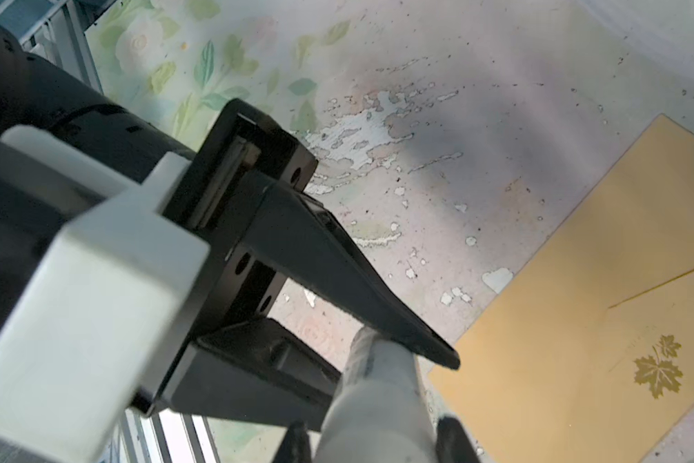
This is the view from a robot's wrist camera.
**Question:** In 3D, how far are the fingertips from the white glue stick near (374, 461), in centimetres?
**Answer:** 1.2 centimeters.

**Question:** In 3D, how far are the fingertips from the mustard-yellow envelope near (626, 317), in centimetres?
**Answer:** 24.3 centimeters.

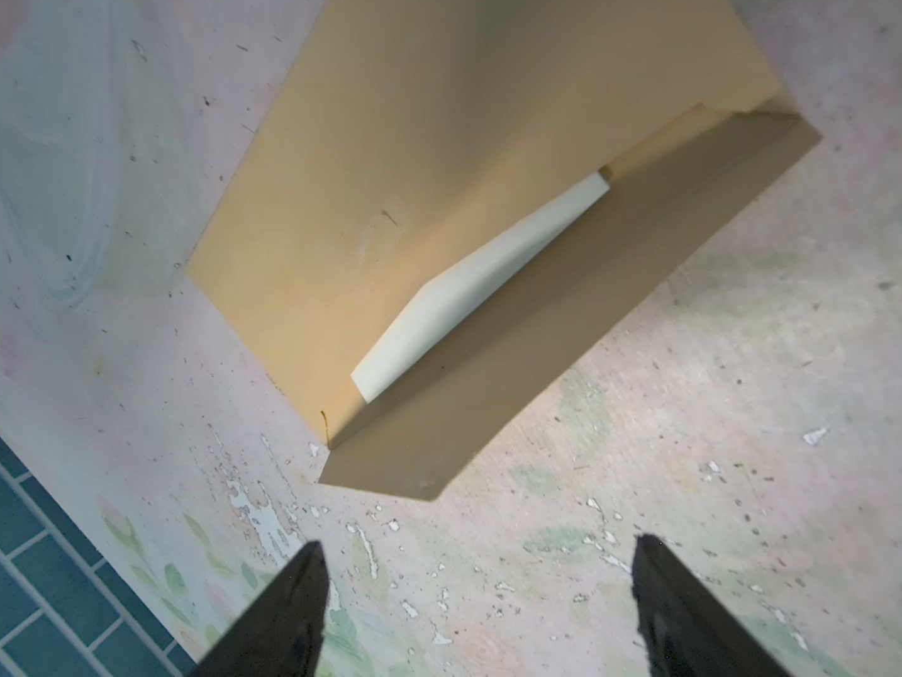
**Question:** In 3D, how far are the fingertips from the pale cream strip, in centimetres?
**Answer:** 8.1 centimeters.

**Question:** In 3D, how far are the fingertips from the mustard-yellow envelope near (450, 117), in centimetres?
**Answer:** 11.5 centimeters.

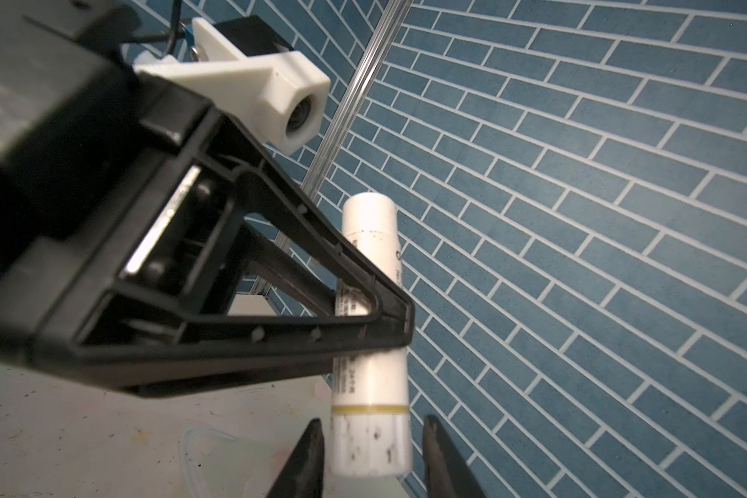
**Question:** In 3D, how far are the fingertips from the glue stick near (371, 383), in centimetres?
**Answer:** 2.2 centimeters.

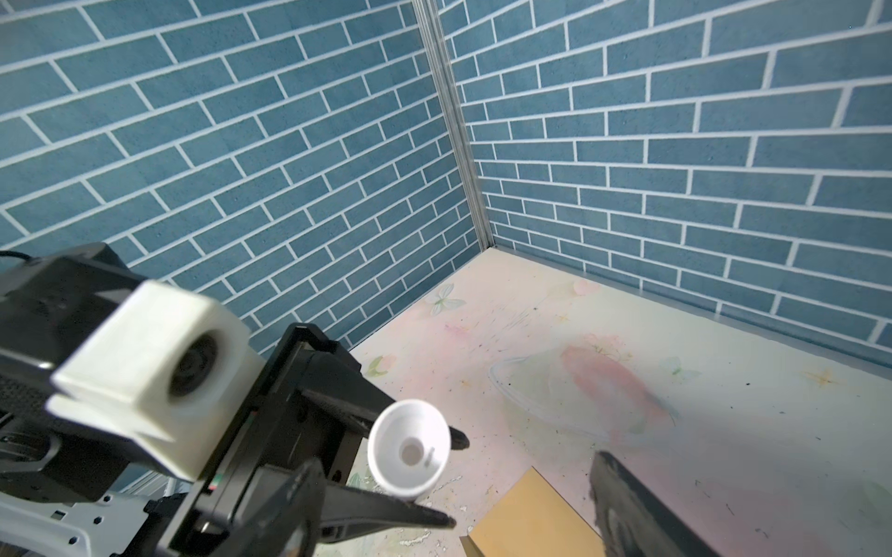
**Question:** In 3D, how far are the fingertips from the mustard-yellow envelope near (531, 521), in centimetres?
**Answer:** 35.3 centimeters.

